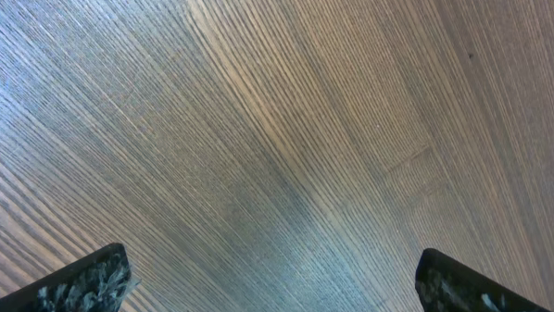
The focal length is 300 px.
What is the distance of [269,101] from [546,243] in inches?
11.90

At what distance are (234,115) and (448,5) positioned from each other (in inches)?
6.22

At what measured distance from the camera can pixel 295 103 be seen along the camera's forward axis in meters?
0.188

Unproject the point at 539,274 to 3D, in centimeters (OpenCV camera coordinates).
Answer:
(25.9, 11.7, 29.4)

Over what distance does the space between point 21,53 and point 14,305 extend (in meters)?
0.143

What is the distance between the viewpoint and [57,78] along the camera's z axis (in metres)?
0.154

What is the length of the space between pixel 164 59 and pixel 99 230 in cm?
10.9

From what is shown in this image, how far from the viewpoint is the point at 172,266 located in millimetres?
198

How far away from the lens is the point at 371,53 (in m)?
0.192

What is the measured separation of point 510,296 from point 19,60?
213 millimetres

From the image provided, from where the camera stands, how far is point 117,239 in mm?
184

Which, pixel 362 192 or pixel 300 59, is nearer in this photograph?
pixel 300 59

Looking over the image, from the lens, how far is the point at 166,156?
17.8 cm

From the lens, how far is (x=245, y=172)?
0.193 m

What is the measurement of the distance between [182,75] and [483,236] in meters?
0.276

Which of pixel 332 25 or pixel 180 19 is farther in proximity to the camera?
pixel 332 25

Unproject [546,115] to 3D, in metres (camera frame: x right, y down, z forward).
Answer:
(0.218, -0.033, 0.242)

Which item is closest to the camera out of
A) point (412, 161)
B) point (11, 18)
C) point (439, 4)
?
point (11, 18)

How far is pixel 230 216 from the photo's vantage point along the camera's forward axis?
19.8cm

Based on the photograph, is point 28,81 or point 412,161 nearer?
point 28,81

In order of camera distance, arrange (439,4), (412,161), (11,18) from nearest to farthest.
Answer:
(11,18)
(439,4)
(412,161)

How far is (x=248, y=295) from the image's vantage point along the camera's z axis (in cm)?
21.8

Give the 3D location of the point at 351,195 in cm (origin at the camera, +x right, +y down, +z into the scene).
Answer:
(5.4, 2.9, 21.7)
